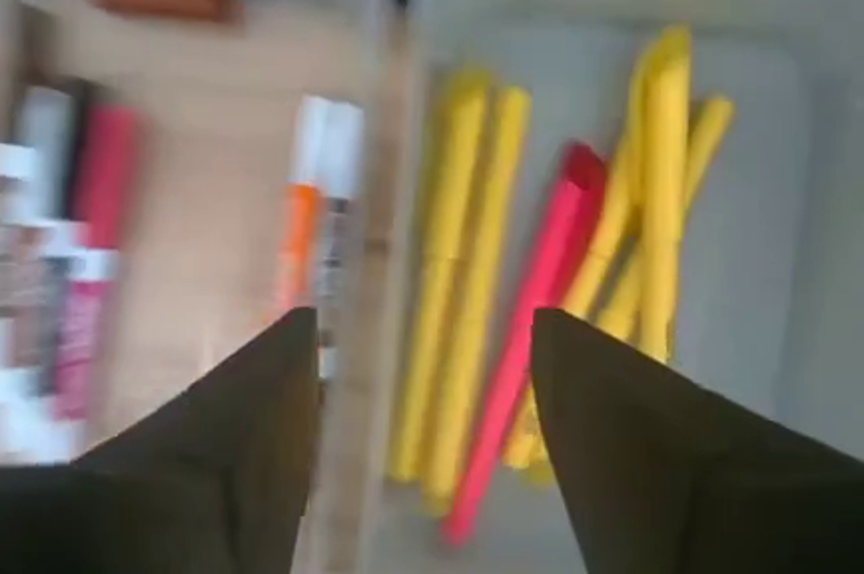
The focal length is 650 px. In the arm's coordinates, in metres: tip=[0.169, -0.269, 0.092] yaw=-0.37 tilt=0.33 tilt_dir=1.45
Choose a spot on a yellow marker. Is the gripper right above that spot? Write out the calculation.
Yellow marker: at (459, 379)
Where the gripper would land: (426, 270)
Offset right in the image ~ 0.010 m
Offset up in the image ~ -0.034 m
Image right, in the arm's axes = (cos(yaw), sin(yaw)) = (cos(-0.37), sin(-0.37)) = (0.932, -0.362)
Image up, in the arm's axes = (-sin(yaw), cos(yaw)) = (0.362, 0.932)
Move = offset right * image right + offset up * image up = 0.010 * (0.932, -0.362) + (-0.034) * (0.362, 0.932) = (-0.003, -0.035) m
Target = tip + move = (0.169, -0.269) + (-0.003, -0.035) = (0.166, -0.304) m
Distance to move = sqrt((-0.003)**2 + (-0.035)**2) = 0.035 m
Lined up (within 0.02 m)? 0.035 >= 0.02, so no
